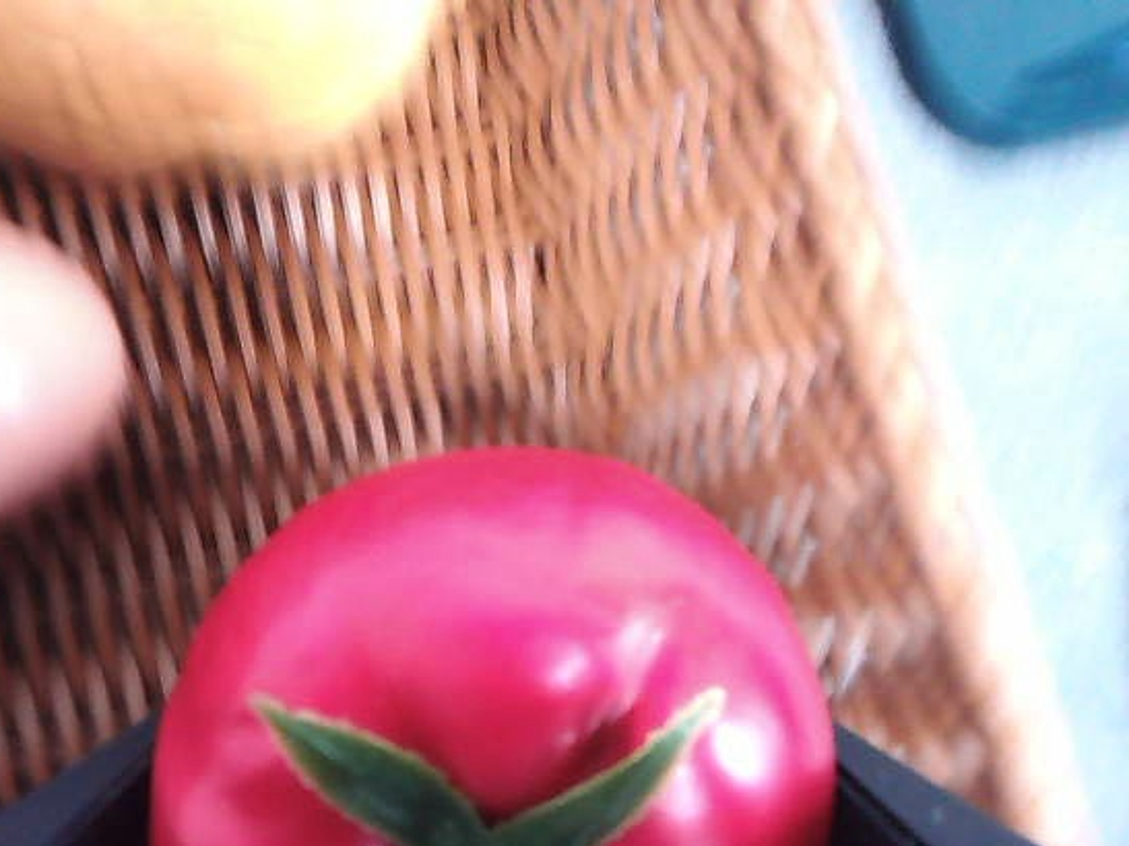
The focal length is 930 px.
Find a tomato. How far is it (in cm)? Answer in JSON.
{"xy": [490, 702], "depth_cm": 8.8}
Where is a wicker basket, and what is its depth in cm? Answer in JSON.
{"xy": [634, 269], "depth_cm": 16.1}
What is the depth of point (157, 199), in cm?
16.5
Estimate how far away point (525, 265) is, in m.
0.178
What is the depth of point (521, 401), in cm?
17.5
